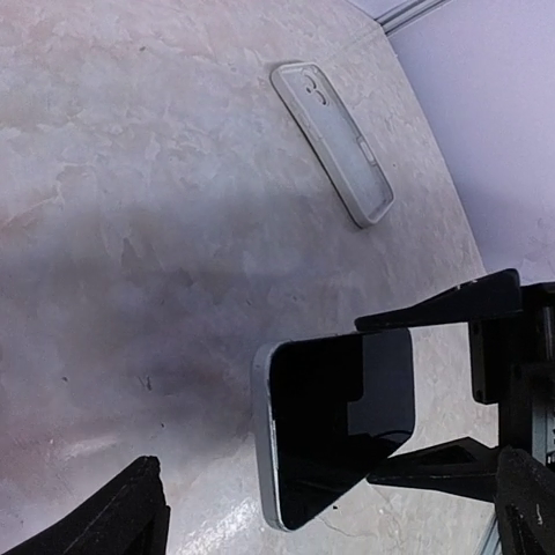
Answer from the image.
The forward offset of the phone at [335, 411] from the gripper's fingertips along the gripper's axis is 2.2 in.
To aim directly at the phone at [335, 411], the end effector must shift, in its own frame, down.
